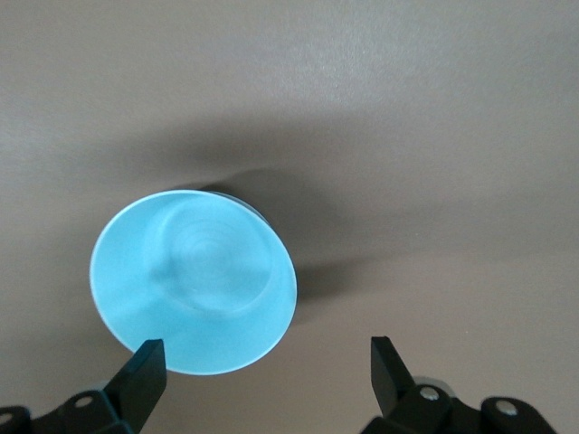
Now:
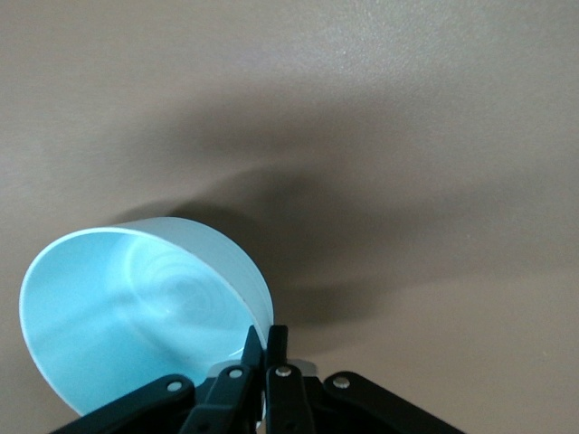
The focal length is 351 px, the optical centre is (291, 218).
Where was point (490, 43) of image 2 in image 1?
[440, 93]
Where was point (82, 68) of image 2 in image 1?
[124, 70]
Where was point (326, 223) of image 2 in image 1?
[309, 216]
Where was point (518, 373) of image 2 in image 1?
[448, 349]
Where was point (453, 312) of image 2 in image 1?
[402, 296]
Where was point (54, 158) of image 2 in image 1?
[84, 141]
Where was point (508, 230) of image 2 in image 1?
[446, 232]
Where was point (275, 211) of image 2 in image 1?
[269, 202]
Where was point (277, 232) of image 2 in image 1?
[268, 220]
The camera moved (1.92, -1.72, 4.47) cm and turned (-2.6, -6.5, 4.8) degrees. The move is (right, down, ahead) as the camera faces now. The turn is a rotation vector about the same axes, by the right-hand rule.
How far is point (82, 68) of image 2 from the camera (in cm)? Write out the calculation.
In image 1: (124, 70)
Lens distortion: small
Without the rotation = (124, 70) rotated by (2.6, 6.5, -4.8) degrees = (156, 71)
Shift in x = 156 - 82 = 74 px
Pixels from centre = 156 - 291 = -135 px
Depth = (focal length * move right - pixels from centre * move ahead) / shift = (351 * 1.92 - (-135) * 4.47) / 74 = (673.92 - (-603.45)) / 74 = 1277.37 / 74 = 17.3 cm
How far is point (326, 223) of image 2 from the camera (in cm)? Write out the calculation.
In image 1: (309, 216)
Lens distortion: small
Without the rotation = (309, 216) rotated by (2.6, 6.5, -4.8) degrees = (348, 197)
Shift in y = 197 - 223 = -26 px
Pixels from centre = 197 - 218 = -21 px
Depth = (focal length * move down - pixels from centre * move ahead) / shift = (351 * (-1.72) - (-21) * 4.47) / (-26) = (-603.72 - (-93.87)) / (-26) = -509.85 / (-26) = 19.6 cm
